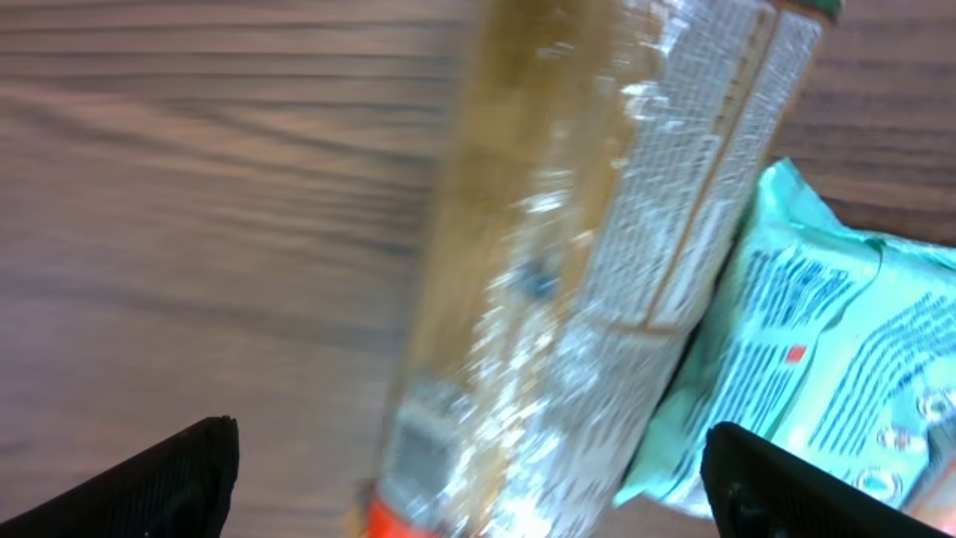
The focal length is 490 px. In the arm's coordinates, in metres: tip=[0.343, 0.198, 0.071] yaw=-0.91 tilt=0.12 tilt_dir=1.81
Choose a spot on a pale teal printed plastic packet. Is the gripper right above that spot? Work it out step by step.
Pale teal printed plastic packet: at (822, 363)
Where the gripper would land: (491, 336)
Gap right in the picture ~ 0.094 m
Gap up in the picture ~ -0.008 m
Picture right, in the arm's axes = (cos(yaw), sin(yaw)) = (cos(-0.91), sin(-0.91)) = (0.614, -0.790)
Picture up, in the arm's axes = (-sin(yaw), cos(yaw)) = (0.790, 0.614)
Move = gap right * picture right + gap up * picture up = 0.094 * (0.614, -0.790) + (-0.008) * (0.790, 0.614) = (0.051, -0.079) m
New position = tip + move = (0.343, 0.198) + (0.051, -0.079) = (0.394, 0.119) m
Distance to move = sqrt(0.051**2 + (-0.079)**2) = 0.094 m
Lined up (within 0.02 m)? 0.094 >= 0.02, so no
